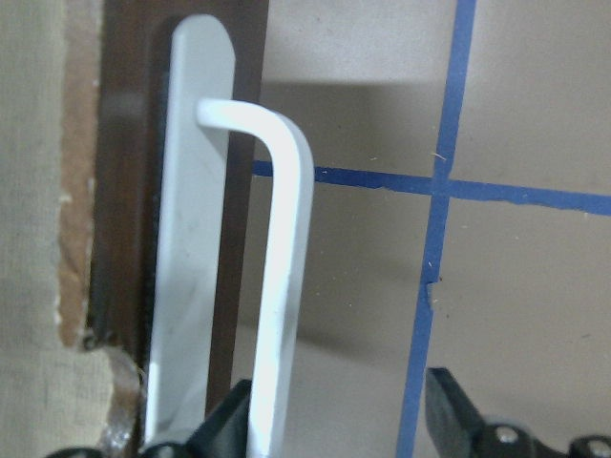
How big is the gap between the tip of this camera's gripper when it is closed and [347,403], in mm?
124

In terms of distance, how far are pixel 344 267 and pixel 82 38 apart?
7.41 inches

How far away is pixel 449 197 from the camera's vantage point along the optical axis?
0.24 m

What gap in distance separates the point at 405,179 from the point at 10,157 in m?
0.19

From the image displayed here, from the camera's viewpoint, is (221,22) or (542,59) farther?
(542,59)

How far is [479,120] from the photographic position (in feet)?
0.76

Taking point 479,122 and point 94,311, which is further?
point 479,122

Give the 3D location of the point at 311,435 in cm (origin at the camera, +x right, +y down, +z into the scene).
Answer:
(0.3, 13.2, 28.5)

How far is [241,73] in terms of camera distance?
16.0 centimetres

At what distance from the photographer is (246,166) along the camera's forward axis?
0.549 feet

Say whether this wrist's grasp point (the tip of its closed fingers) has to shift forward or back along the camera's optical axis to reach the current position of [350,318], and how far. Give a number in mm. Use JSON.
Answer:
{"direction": "forward", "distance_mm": 108}

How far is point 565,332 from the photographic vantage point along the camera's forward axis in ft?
0.74

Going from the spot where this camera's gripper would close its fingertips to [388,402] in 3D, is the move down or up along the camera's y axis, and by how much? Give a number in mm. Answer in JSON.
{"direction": "down", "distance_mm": 45}

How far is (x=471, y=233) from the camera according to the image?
0.24 meters

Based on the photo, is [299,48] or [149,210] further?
[299,48]

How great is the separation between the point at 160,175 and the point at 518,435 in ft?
0.39

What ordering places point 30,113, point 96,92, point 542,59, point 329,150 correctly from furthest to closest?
1. point 329,150
2. point 542,59
3. point 30,113
4. point 96,92

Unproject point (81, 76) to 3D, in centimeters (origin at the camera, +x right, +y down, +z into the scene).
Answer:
(-5.7, -3.9, 11.2)

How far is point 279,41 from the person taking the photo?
0.27 m

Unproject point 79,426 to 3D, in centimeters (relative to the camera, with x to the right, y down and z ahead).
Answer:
(-8.7, 7.5, 16.9)

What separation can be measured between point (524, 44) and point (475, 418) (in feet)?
0.61

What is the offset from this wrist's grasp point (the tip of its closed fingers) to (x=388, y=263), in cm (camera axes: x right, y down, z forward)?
(3.5, -3.9, 9.6)

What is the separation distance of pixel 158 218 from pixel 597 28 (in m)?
0.22

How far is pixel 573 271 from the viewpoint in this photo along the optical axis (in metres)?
0.22

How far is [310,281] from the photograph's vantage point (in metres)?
0.28

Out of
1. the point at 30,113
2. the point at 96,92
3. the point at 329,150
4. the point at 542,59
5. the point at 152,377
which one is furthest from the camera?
the point at 329,150

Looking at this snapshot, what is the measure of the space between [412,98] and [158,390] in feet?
0.63
